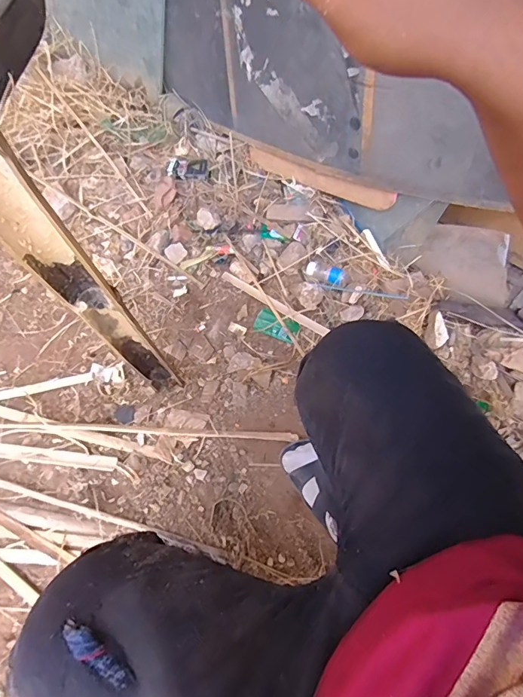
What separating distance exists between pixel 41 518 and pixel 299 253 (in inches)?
30.04

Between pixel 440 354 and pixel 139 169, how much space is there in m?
0.92

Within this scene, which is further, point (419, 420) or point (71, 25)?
point (71, 25)

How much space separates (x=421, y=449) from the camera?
1.389 feet

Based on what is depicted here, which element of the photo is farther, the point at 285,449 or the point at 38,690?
the point at 285,449

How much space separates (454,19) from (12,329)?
3.649 ft

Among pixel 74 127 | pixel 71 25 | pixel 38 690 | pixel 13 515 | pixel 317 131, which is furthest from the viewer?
pixel 71 25

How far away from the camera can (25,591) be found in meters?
0.79

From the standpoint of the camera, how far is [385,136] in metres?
0.81

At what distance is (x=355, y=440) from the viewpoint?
0.45 meters

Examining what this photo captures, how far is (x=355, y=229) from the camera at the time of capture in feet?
3.34

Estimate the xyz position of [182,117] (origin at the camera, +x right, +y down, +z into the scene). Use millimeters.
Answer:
(-225, -667, 1200)

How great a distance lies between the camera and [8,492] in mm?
848

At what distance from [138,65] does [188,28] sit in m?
0.30

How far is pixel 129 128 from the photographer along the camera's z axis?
1213mm

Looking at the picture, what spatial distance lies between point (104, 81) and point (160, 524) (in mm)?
1298

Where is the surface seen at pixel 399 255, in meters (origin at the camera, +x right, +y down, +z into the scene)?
(0.322, -0.218, 0.961)

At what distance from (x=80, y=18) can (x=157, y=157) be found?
605mm

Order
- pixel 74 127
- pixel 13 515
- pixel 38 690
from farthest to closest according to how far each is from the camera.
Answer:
pixel 74 127
pixel 13 515
pixel 38 690

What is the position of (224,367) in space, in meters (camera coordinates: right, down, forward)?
(-0.079, 0.039, 0.931)

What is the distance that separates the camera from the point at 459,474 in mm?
412

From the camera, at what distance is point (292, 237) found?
1.03 m
